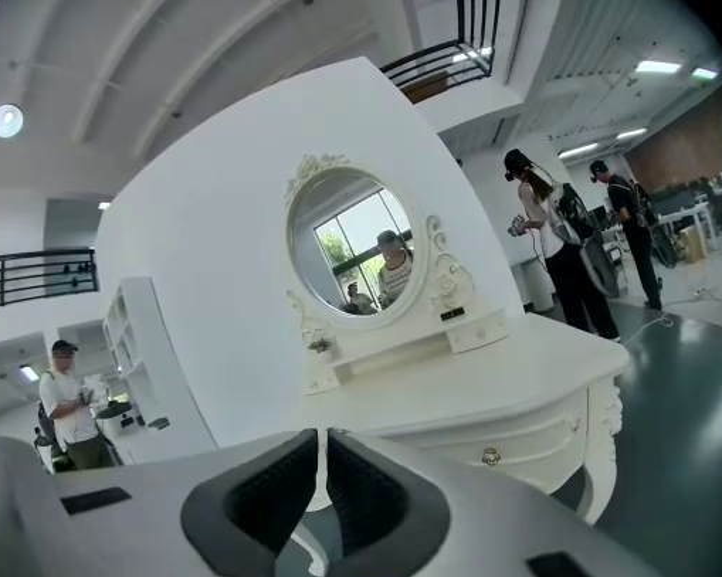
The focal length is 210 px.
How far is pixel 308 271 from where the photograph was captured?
2.785 feet

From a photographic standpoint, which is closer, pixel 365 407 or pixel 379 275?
pixel 365 407

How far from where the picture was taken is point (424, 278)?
70.6 centimetres

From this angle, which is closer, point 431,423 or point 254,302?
point 431,423

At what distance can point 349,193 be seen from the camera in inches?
31.71

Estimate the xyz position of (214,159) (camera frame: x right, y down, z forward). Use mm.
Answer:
(-786, -775, 974)

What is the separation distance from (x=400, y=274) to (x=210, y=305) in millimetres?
1011

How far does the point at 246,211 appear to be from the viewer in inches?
35.70

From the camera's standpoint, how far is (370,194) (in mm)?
783

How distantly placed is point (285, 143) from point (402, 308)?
0.858 m

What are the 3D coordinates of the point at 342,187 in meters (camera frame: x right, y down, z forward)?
(-0.063, -0.392, 0.807)

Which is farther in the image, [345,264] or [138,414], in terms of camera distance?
[138,414]

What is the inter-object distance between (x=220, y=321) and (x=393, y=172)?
1078 mm

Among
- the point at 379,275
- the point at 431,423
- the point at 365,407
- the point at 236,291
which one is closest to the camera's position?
the point at 431,423

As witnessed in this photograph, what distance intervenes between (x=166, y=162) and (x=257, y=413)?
1.953 meters

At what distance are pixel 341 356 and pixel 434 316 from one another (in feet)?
1.184

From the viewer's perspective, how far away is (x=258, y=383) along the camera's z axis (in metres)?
0.925

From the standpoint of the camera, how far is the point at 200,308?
1035mm

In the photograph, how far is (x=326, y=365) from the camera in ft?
2.273

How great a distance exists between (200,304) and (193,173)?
837 mm

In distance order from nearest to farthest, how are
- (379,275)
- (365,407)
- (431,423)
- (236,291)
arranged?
(431,423) → (365,407) → (379,275) → (236,291)

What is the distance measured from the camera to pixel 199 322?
104.7 cm

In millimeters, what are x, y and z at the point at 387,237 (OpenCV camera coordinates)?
(98, -183, 775)
